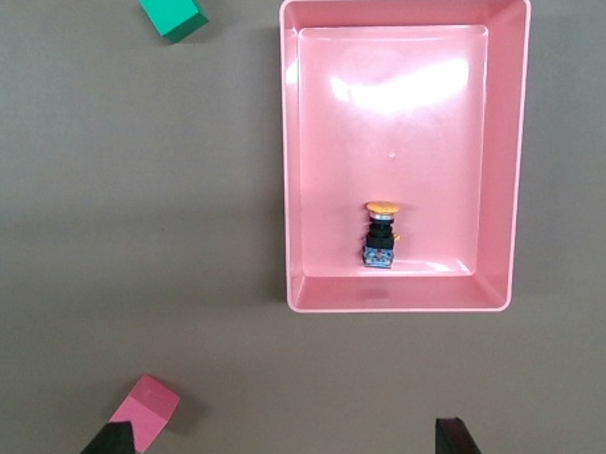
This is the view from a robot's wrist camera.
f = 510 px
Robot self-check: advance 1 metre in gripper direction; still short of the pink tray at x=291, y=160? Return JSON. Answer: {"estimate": false}
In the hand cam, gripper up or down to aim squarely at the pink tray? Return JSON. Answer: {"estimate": "up"}
